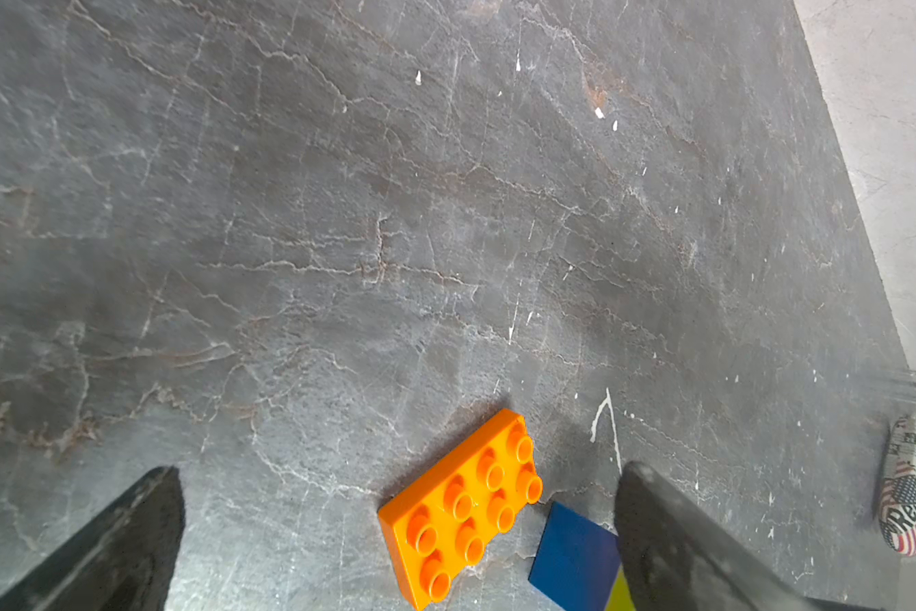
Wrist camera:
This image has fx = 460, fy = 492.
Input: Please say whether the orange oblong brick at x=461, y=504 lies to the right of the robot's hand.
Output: Yes.
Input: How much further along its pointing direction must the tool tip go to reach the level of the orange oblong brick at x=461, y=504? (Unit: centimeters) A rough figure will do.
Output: 4 centimeters.
